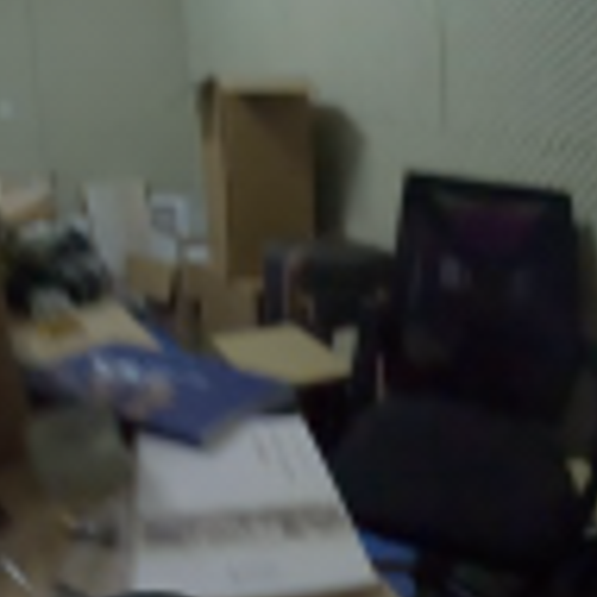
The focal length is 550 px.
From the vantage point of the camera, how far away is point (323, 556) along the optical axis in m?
0.370

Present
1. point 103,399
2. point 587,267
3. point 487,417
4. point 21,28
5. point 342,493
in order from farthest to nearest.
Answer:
point 21,28
point 587,267
point 487,417
point 342,493
point 103,399

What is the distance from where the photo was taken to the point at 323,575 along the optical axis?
0.351 metres

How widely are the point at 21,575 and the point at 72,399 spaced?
24.5 centimetres

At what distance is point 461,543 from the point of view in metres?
0.813

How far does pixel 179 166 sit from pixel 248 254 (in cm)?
186.6

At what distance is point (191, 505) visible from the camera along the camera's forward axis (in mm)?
416

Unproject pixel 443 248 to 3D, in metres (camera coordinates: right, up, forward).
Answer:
(0.351, 0.131, 1.289)

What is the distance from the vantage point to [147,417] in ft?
1.739

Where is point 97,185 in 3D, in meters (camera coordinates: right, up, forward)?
(-1.237, 0.768, 3.340)

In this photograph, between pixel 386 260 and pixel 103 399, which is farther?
pixel 386 260

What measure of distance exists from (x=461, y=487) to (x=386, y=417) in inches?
10.83

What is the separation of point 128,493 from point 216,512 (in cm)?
8.7

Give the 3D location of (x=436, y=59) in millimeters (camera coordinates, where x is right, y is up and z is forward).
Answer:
(493, 781, 1616)

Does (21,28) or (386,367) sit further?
(21,28)

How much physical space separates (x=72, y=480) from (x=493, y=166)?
1444 millimetres

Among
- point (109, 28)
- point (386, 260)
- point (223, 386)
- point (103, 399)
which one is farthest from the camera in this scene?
point (109, 28)

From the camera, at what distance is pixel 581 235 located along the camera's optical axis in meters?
1.270

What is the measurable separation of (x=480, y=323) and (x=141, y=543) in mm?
1044

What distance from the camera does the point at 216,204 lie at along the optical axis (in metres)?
2.174

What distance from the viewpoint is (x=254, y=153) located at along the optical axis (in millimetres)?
2039

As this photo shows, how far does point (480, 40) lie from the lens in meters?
1.432

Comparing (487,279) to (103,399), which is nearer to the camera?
(103,399)
